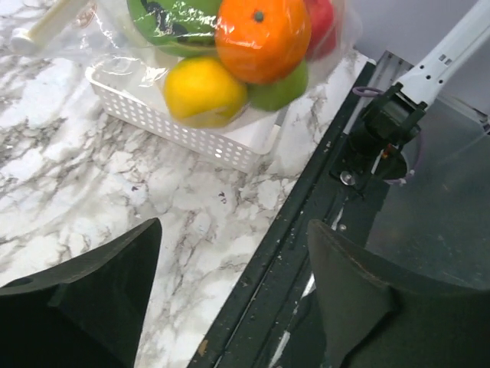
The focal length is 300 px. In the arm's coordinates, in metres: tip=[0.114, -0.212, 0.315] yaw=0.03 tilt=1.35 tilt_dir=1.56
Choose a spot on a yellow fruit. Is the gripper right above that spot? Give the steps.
Yellow fruit: pixel (203, 95)
Spot straight below the gripper: (196, 298)
Offset right in the picture ≈ -0.020 m, ignoring height (the point only appears right of the landing spot because of the viewpoint)
Offset up in the picture ≈ 0.128 m
Picture right, in the arm's axes = (cos(yaw), sin(yaw)) = (cos(0.03), sin(0.03)) = (1.000, 0.030)
Picture up, in the arm's axes = (-sin(yaw), cos(yaw)) = (-0.030, 1.000)
Move = offset right × picture right + offset up × picture up = -0.020 × (1.000, 0.030) + 0.128 × (-0.030, 1.000) = (-0.024, 0.127) m
New position = tip + move = (0.114, -0.212) + (-0.024, 0.127) = (0.090, -0.085) m
Length of the move = √((-0.024)² + 0.127²) = 0.129 m
Lined up (within 0.02 m)? 0.129 ≥ 0.02, so no
